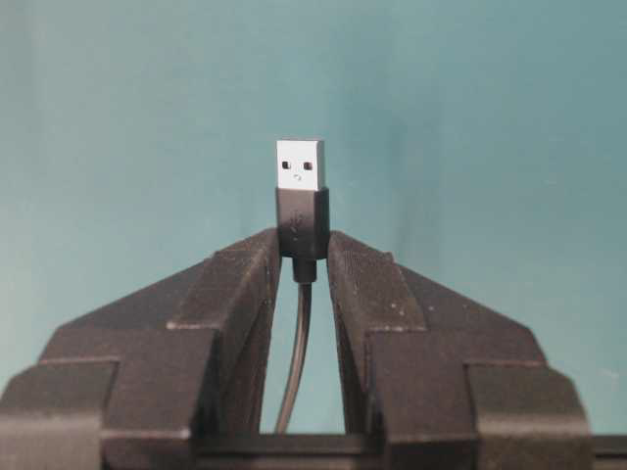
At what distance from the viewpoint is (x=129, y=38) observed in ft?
0.716

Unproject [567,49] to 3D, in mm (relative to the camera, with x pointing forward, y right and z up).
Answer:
(217, 88, 66)

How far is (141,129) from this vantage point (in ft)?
0.734

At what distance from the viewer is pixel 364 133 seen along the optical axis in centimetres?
22.3

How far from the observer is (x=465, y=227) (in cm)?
22.8

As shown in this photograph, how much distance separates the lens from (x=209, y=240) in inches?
9.06

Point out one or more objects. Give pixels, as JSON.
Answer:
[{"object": "USB", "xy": [301, 164]}]

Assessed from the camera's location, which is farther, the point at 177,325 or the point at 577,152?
the point at 577,152

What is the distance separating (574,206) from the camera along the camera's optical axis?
0.227 m

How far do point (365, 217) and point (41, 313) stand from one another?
125mm

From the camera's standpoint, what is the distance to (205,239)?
230 millimetres

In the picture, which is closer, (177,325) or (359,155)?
(177,325)

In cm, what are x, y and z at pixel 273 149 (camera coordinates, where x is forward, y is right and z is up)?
(22.4, -1.3, 3.3)

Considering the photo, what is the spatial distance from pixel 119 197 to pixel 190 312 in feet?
0.490

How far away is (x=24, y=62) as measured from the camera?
0.723ft

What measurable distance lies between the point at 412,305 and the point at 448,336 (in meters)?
0.013

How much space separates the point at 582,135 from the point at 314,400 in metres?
0.136
